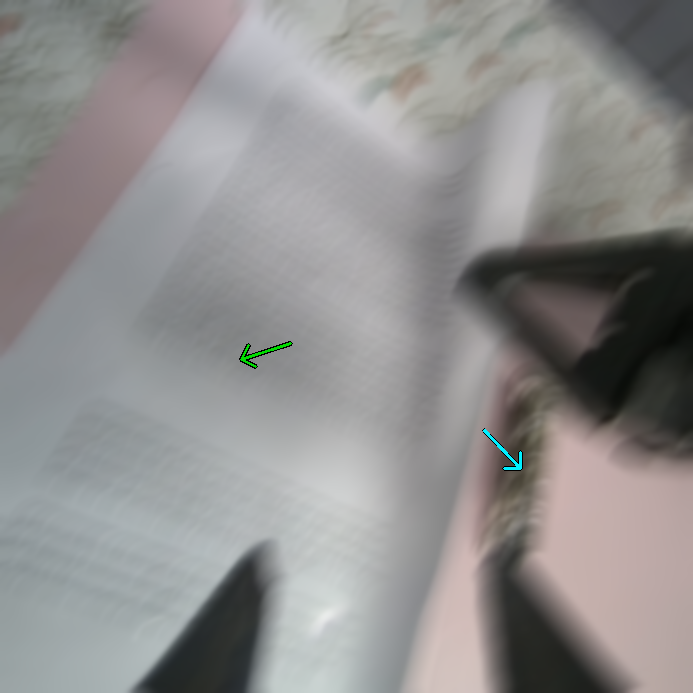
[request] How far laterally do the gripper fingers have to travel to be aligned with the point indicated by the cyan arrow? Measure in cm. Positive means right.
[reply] 8.6
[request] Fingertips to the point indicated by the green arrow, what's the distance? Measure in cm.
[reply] 12.0
